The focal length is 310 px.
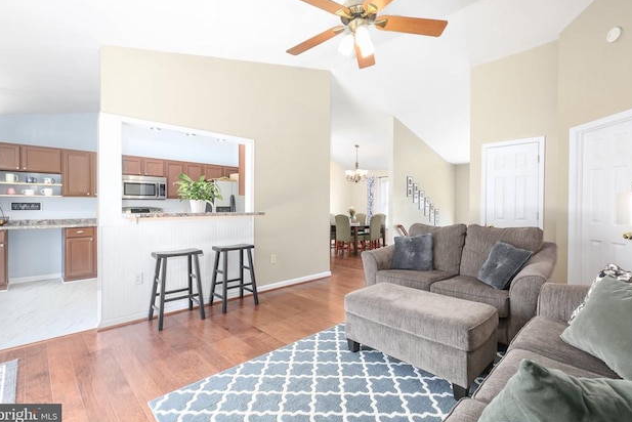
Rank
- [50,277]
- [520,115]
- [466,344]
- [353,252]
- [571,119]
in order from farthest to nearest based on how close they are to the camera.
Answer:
1. [353,252]
2. [50,277]
3. [520,115]
4. [571,119]
5. [466,344]

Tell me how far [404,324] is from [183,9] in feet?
10.1

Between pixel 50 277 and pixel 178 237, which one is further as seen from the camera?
pixel 50 277

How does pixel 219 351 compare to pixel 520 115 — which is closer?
pixel 219 351

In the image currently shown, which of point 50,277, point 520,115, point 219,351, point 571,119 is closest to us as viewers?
point 219,351

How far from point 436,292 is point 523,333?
3.49 feet

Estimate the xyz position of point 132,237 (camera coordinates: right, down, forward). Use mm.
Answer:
(-1866, 265, 3143)

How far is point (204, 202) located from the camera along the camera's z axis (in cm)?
348

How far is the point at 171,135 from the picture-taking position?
599 centimetres

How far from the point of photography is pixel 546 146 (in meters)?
3.80

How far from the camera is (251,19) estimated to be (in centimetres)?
296

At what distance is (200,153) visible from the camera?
6.47m

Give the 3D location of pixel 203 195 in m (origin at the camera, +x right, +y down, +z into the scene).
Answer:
(-1.27, -0.18, 3.46)

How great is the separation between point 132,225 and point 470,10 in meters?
4.30

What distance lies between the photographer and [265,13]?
9.51ft

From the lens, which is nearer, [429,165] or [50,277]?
[50,277]

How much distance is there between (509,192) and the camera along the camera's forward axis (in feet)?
13.6

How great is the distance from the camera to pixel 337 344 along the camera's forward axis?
261cm

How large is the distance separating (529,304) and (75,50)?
444cm

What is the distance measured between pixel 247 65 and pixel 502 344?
13.5ft

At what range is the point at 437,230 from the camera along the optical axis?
11.3ft

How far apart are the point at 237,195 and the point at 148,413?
11.5ft

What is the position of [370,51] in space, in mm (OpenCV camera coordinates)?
(439, -1289, 2470)
